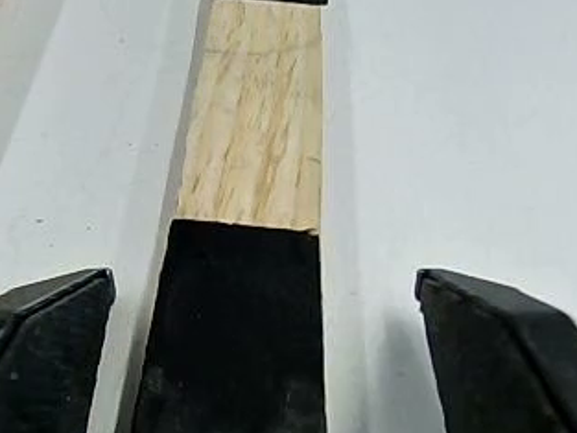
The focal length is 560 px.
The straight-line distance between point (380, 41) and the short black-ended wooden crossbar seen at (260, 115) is 4.8cm.
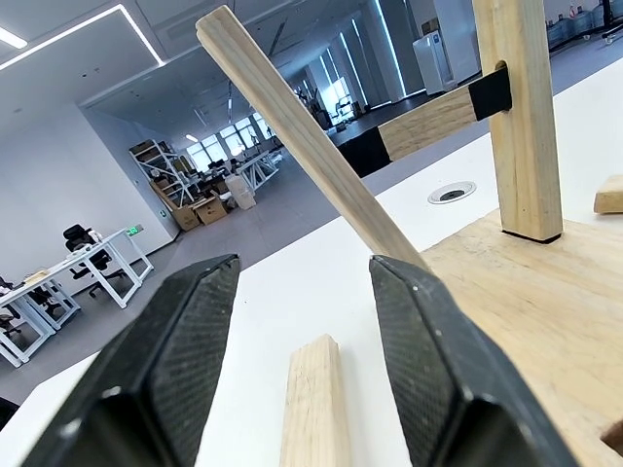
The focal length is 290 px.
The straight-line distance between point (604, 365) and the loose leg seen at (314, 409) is 14.0cm.
